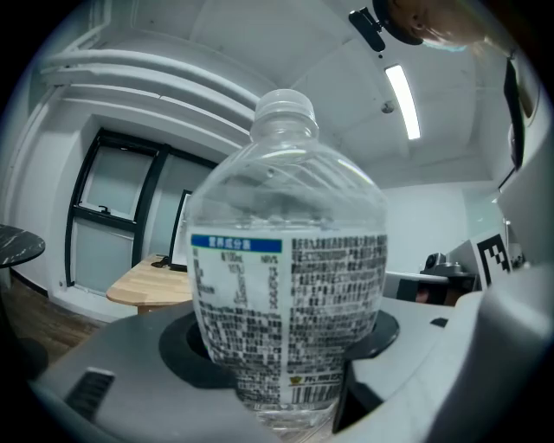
What's the camera's distance to the spot at pixel (185, 175)?
1) 1.20 m
2) 0.63 m
1
Determine the distance from the spot at pixel (185, 147) to the spot at pixel (185, 175).
1) 0.30 m
2) 0.15 m
1
how far is it the spot at pixel (382, 138) to the spot at pixel (391, 236)
1) 1.93 m
2) 1.01 m
1
